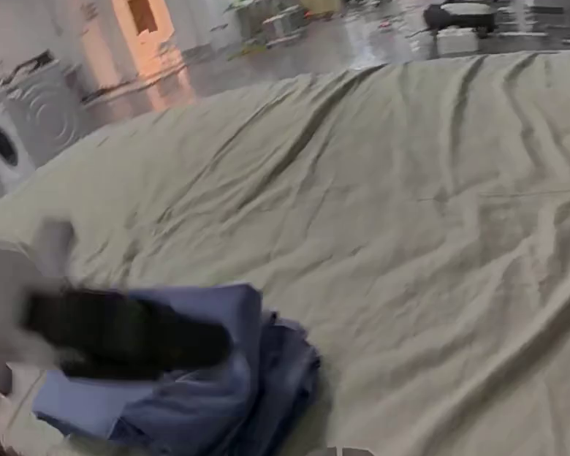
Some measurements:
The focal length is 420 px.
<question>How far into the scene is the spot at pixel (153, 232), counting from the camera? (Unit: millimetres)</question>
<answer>571</answer>
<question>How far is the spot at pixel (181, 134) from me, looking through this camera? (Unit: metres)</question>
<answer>0.973</answer>
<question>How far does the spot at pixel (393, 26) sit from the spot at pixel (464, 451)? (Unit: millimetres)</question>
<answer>5587</answer>
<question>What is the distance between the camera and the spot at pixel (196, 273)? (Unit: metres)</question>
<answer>0.456</answer>
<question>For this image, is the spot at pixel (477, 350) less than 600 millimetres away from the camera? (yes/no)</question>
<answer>yes</answer>
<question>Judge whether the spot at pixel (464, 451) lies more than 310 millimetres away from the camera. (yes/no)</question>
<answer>no</answer>
